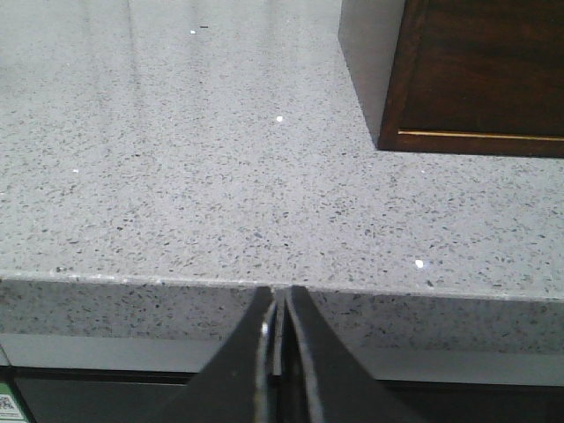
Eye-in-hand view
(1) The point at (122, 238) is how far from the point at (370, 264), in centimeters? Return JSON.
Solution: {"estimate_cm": 11.8}
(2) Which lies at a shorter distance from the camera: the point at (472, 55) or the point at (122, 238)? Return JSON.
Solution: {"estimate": "point at (122, 238)"}
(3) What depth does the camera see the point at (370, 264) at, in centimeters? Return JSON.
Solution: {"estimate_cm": 19.8}
